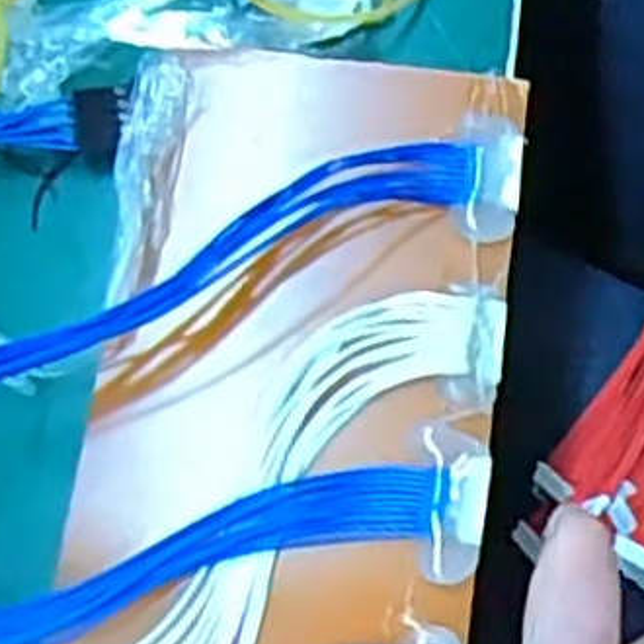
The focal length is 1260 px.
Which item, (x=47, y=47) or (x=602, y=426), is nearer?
(x=47, y=47)

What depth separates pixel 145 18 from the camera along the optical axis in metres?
0.244

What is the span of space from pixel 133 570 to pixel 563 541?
7.4 centimetres

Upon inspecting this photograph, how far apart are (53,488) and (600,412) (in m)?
0.159

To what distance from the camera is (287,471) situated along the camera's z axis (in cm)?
23.0

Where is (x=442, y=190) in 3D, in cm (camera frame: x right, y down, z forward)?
(2.2, -2.5, 23.5)

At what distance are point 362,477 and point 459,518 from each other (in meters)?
0.019

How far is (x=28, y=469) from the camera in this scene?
25.1 cm

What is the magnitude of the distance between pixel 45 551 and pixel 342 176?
0.090 m

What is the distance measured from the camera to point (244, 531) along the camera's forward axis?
22.5 cm

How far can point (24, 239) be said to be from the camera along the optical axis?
25.9 centimetres

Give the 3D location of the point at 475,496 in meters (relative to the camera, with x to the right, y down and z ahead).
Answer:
(0.027, 0.030, 0.224)

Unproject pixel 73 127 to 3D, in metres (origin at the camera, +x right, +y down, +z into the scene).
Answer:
(-0.048, -0.038, 0.249)

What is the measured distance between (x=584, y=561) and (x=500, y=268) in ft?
0.182

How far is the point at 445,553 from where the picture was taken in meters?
0.223

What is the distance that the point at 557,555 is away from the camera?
214 mm

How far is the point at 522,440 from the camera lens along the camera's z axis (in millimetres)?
344

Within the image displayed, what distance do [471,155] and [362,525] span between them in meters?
0.071

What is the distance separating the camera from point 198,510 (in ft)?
0.762
